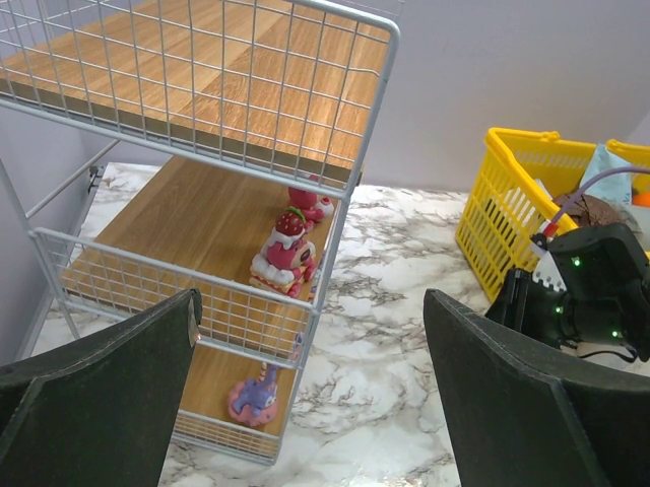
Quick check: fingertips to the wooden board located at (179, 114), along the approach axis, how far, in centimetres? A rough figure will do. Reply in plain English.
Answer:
In the gripper's forward direction, the gap from the tips to the wooden board located at (179, 114) measures 9 cm.
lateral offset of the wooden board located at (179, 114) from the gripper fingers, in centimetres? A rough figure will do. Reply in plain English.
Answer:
To line the gripper up with the wooden board located at (179, 114), it needs to move 7 cm left.
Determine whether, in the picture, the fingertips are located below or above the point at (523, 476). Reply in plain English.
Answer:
In the picture, the fingertips are above the point at (523, 476).
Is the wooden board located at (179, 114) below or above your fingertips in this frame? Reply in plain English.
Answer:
The wooden board located at (179, 114) appears above the fingertips in the frame.
